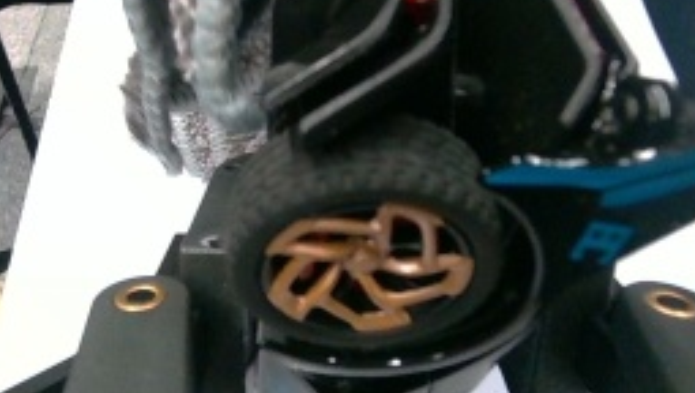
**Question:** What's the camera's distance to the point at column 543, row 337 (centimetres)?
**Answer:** 7.6 cm

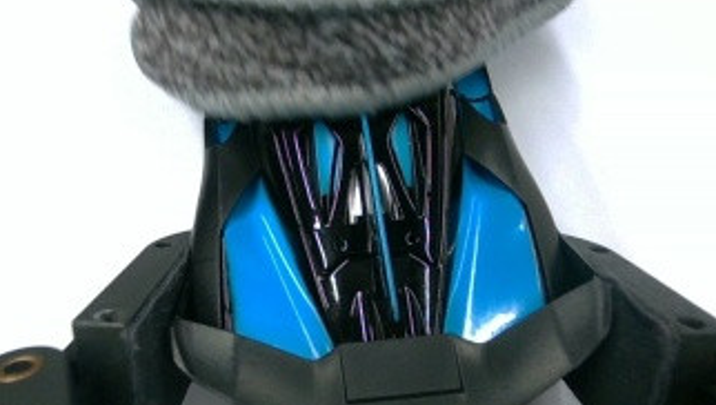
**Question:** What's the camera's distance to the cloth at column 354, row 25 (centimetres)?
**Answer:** 9.6 cm

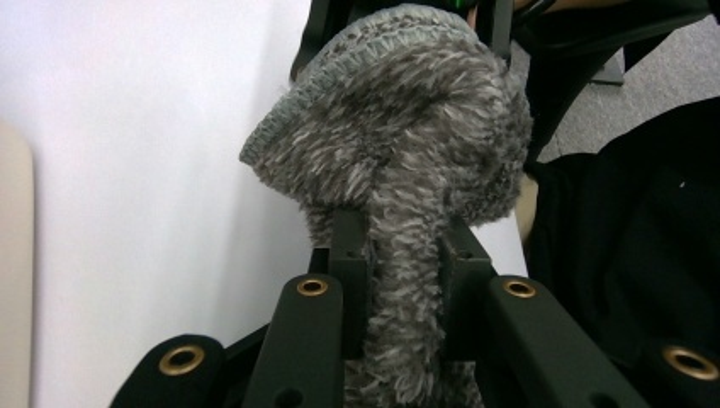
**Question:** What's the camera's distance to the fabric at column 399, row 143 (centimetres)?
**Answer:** 8.8 cm

